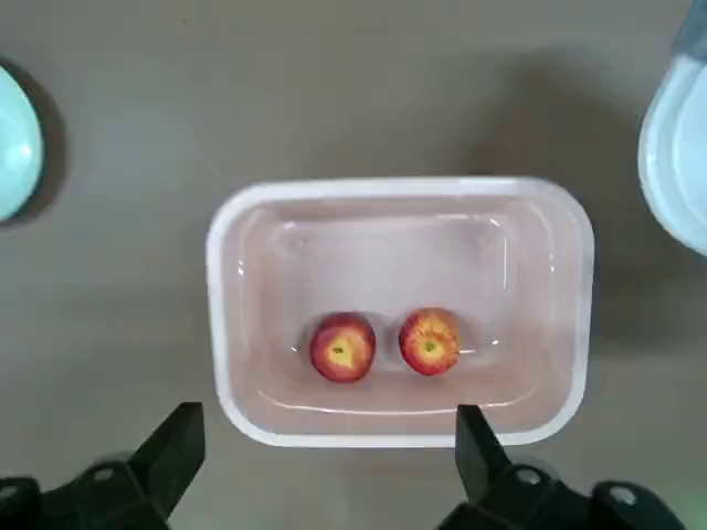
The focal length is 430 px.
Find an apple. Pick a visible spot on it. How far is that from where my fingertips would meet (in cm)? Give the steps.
Where the fingertips would meet: at (332, 410), depth ≈ 15.6 cm
Apple: at (343, 347), depth ≈ 45.5 cm
Forward = object depth - fingertip depth = 45.5 - 15.6 = 29.9 cm
Right of the fingertips ≈ -0.5 cm
Down from the fingertips ≈ 3.0 cm
Total distance = sqrt(forward^2 + right^2 + down^2) = sqrt(29.9^2 + (-0.5)^2 + 3.0^2) = 30.1 cm
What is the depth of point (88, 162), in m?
0.499
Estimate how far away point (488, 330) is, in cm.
51.6
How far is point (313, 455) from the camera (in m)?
0.547
